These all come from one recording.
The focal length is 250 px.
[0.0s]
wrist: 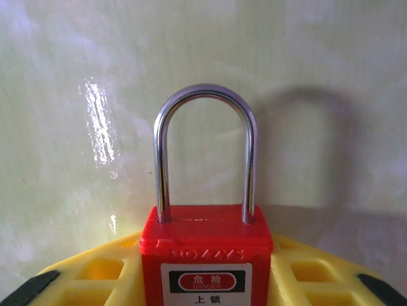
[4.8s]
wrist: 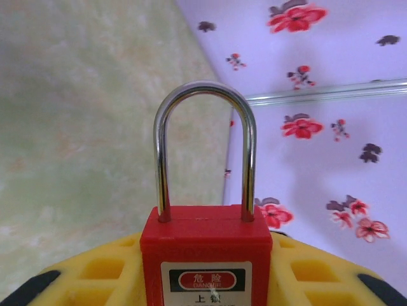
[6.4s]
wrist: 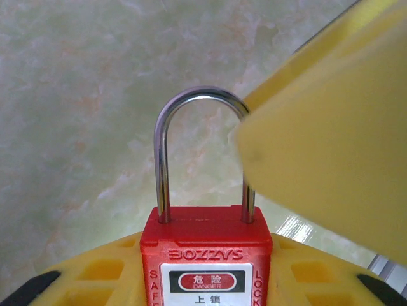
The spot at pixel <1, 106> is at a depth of twenty-six centimetres.
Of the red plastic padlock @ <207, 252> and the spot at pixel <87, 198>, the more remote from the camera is the spot at pixel <87, 198>.
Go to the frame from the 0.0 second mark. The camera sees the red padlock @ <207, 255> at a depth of seven centimetres.
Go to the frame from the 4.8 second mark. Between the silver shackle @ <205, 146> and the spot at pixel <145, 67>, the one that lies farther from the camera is the silver shackle @ <205, 146>.
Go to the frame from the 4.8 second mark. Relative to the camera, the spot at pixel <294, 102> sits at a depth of seventy-nine centimetres.
